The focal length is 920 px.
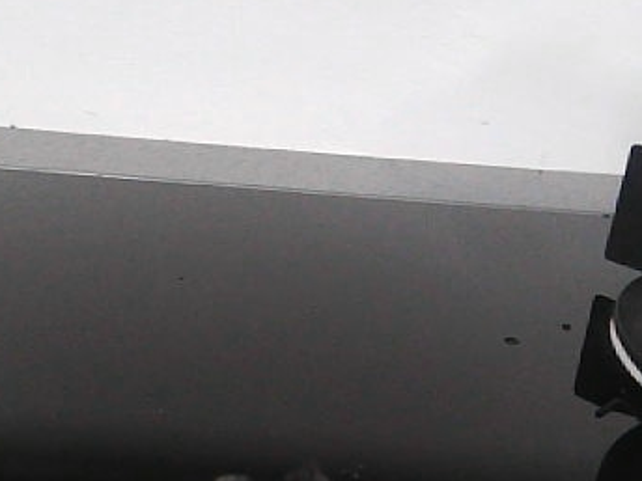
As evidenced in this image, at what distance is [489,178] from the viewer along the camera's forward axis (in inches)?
21.62

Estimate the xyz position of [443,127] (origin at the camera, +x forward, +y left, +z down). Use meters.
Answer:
(0.567, -0.074, -0.068)

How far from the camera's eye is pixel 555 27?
545mm

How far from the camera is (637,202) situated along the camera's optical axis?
1.236 ft

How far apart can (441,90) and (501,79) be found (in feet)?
0.115

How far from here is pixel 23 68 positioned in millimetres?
549

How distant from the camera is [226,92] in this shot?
1.831 ft

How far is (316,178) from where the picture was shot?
524 mm

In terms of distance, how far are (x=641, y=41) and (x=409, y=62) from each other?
132mm

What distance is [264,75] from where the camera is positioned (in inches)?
21.84

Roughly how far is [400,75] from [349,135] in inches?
1.83

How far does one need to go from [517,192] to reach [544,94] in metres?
0.072

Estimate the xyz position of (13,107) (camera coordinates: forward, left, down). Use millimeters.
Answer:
(558, 187, -81)

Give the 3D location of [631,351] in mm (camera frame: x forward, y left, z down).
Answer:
(326, -108, 39)

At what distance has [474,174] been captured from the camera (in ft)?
1.808

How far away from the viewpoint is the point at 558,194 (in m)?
0.527
